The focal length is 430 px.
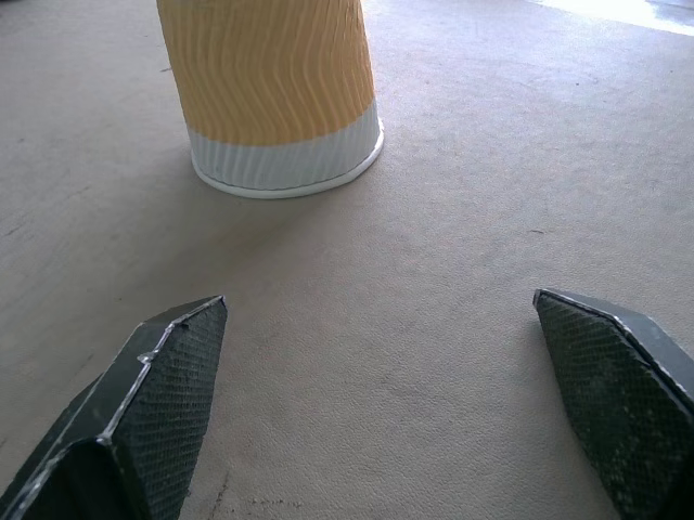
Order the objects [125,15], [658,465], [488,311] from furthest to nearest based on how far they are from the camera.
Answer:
1. [125,15]
2. [488,311]
3. [658,465]

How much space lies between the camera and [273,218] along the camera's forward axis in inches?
5.44

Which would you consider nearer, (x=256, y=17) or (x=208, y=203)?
(x=256, y=17)

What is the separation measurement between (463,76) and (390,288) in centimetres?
13.1

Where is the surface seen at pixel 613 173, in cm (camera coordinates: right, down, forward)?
(9.1, -2.9, 14.2)

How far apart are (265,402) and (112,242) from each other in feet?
0.252

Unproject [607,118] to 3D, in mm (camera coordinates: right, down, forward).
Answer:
(103, -55, 164)

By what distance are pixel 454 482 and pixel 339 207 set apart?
8.6 cm

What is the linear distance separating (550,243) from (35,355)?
14.0cm

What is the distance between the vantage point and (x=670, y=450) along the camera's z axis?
0.198ft

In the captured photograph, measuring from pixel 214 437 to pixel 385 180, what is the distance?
0.316 ft

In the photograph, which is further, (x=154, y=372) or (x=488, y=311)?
(x=488, y=311)

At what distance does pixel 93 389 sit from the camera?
0.063m

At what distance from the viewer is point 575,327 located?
8.2 centimetres

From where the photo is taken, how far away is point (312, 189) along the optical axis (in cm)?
14.5

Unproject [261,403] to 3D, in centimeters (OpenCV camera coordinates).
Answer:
(-1.7, 3.2, 9.5)

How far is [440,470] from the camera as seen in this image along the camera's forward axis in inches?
3.29

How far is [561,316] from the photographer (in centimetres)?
8.7

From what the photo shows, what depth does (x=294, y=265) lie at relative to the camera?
12.3cm

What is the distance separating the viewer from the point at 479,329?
10.5cm

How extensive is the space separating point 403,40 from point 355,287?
0.170 metres

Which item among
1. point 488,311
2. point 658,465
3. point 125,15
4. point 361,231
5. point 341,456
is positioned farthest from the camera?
point 125,15
